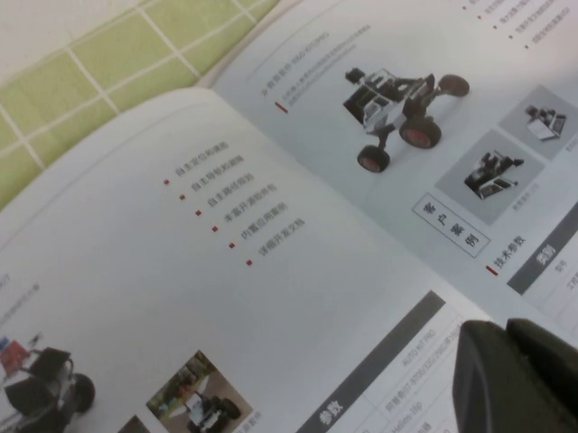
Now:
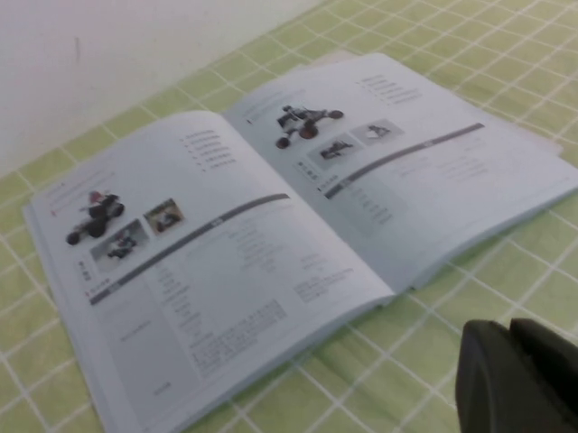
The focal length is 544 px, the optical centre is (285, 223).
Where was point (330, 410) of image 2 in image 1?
out of view
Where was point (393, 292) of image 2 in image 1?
out of view
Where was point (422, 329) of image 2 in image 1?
out of view
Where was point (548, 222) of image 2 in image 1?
out of view
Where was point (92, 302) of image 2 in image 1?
out of view
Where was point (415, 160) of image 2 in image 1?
out of view
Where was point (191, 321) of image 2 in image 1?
out of view
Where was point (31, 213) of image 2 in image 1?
out of view
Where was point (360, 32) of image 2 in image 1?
out of view
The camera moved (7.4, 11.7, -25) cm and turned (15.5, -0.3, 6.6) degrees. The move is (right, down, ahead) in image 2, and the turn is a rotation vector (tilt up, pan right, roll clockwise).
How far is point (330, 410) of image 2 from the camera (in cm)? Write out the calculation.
Same point in image 1: out of view, so can't triangulate
Depth ~ 35.8 cm
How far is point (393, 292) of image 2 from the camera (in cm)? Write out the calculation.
Same point in image 1: out of view, so can't triangulate
Depth ~ 39.9 cm
